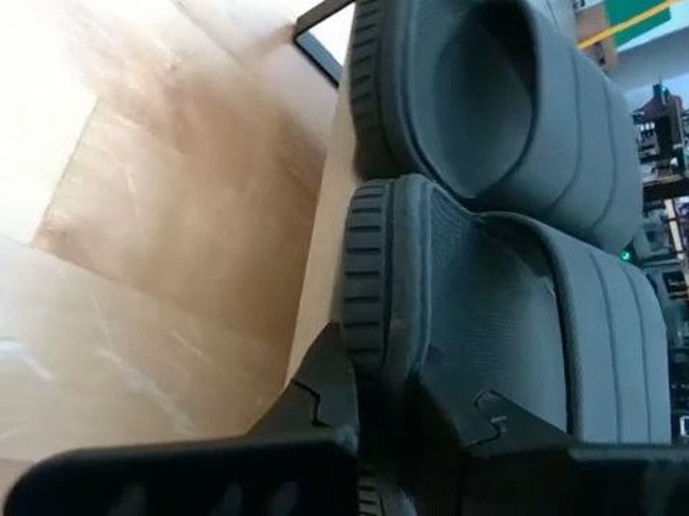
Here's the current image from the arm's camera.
**Question:** Guess how far the surface at (223, 228) is from the lens. Use meters. Answer in JSON.
**Answer:** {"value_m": 0.161}

**Question:** In this image, which is closer: the surface at (2, 357) or the surface at (161, 383)? Answer in JSON.
**Answer:** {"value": "surface at (2, 357)"}

**Question:** So how much further back is the surface at (524, 36) than the surface at (68, 383), then? Use meters. Answer in JSON.
**Answer:** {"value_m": 0.041}

**Question:** How far does the camera sit from the surface at (485, 412)? Use meters. Answer in JSON.
**Answer:** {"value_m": 0.067}

**Question:** Calculate the distance from the surface at (485, 412) to the surface at (524, 36). Use meters. Answer in JSON.
**Answer:** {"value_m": 0.137}

**Question:** What distance separates the surface at (30, 209) from the camera? Use meters. Answer in JSON.
**Answer:** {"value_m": 0.114}

